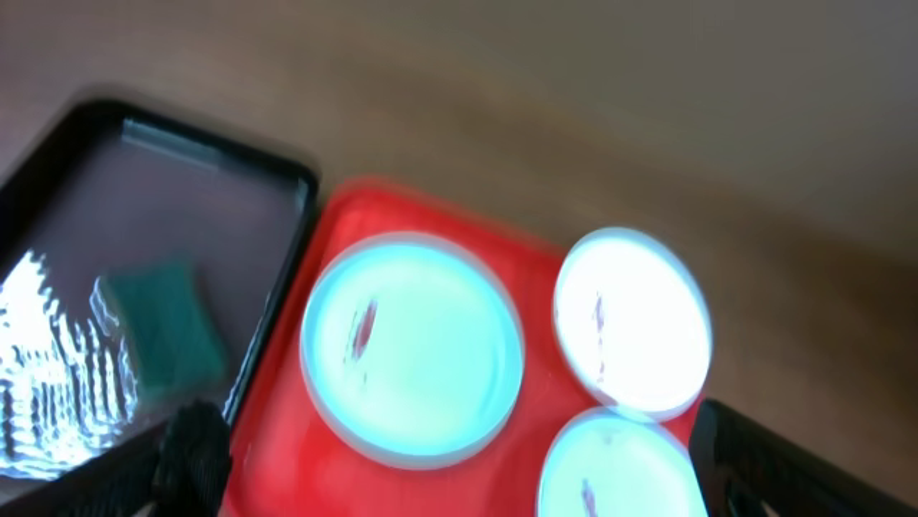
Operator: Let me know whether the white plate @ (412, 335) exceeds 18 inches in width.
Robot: no
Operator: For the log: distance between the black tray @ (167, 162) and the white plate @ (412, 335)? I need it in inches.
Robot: 9.7 inches
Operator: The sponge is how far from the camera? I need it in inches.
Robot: 11.6 inches
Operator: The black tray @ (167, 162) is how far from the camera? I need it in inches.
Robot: 14.9 inches
